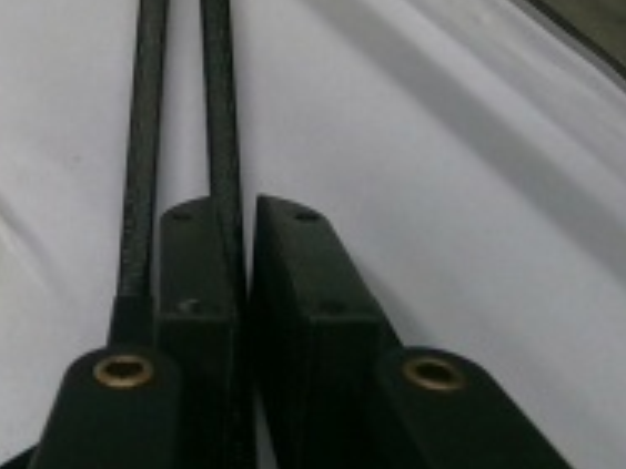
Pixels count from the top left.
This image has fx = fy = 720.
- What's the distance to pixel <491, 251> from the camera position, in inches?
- 5 in
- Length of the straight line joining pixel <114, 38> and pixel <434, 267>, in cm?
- 7 cm
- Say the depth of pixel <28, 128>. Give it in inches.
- 5 in
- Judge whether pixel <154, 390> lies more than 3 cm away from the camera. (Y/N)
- Y
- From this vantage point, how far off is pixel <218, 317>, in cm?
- 7 cm
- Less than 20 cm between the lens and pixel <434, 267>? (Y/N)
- Y
